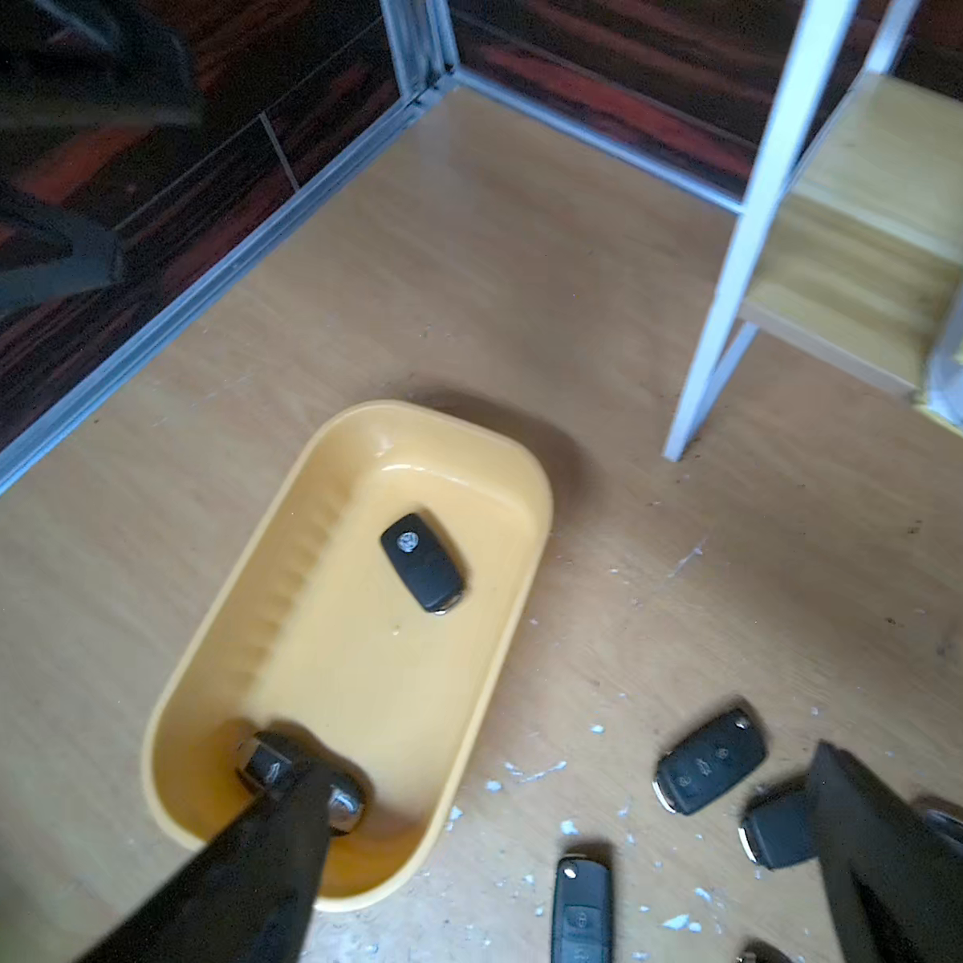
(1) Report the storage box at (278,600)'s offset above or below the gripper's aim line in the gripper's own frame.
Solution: The up/down offset of the storage box at (278,600) from the tool axis, in the gripper's own frame, is 0.138 meters down.
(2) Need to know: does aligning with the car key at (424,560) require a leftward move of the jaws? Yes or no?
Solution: Yes
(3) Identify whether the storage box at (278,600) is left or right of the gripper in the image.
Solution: The lateral correction needed for the storage box at (278,600) is to the left.
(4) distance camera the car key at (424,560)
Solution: From the viewpoint of this photo, the car key at (424,560) is 0.366 meters away.
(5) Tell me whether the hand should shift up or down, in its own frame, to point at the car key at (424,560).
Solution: To aim directly at the car key at (424,560), the end effector must shift, in its own frame, down.
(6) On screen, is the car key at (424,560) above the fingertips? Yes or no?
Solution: Yes.
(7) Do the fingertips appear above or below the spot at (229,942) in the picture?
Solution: In the picture, the fingertips are above the spot at (229,942).
